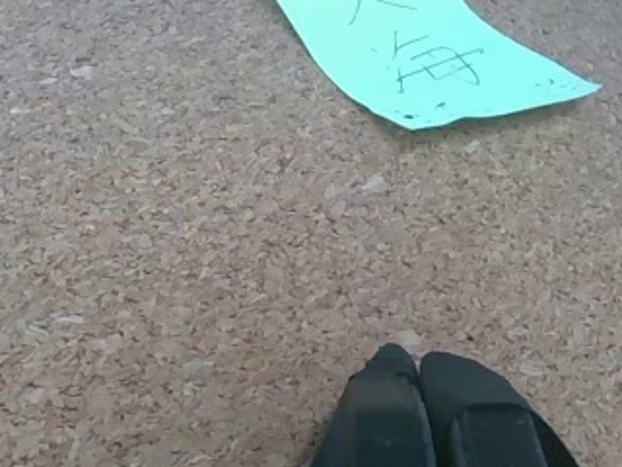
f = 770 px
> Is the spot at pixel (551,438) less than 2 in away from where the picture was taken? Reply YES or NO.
NO
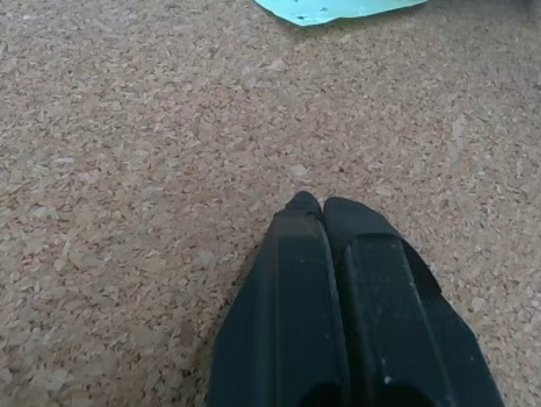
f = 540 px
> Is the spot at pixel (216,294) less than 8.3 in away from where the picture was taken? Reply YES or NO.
YES
